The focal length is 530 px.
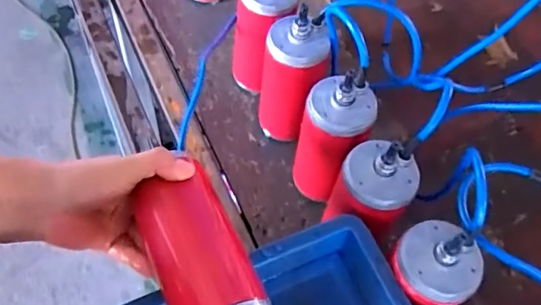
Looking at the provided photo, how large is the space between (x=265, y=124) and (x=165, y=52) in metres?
0.20

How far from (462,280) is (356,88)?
0.21 m

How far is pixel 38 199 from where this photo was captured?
1.415 feet

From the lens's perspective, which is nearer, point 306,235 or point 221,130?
point 306,235

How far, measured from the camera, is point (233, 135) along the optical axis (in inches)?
29.23

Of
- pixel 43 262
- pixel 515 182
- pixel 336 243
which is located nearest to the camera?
pixel 336 243

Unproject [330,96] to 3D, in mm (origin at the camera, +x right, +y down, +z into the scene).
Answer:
(63, -60, 568)

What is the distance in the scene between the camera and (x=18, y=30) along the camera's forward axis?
1.81m

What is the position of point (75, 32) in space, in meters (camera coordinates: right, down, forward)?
(-0.673, -0.413, 1.791)

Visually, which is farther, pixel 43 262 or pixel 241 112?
pixel 43 262

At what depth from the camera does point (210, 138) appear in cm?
74.0

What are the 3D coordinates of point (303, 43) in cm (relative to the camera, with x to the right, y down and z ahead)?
(3.8, -12.6, 61.2)

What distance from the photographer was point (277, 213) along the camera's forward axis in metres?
0.68

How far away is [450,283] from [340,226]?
0.11m

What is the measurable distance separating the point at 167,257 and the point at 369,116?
0.26 meters

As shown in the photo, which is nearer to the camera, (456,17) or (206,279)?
(206,279)

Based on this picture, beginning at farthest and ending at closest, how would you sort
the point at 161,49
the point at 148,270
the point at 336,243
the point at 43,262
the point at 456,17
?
the point at 43,262 → the point at 456,17 → the point at 161,49 → the point at 336,243 → the point at 148,270

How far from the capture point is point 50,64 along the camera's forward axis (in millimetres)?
1731

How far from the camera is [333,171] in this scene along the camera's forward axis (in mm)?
612

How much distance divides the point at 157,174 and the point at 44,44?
61.05 inches

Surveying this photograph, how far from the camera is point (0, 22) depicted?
1817 millimetres

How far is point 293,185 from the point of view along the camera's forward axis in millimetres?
699

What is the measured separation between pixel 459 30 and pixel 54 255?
1.16 metres
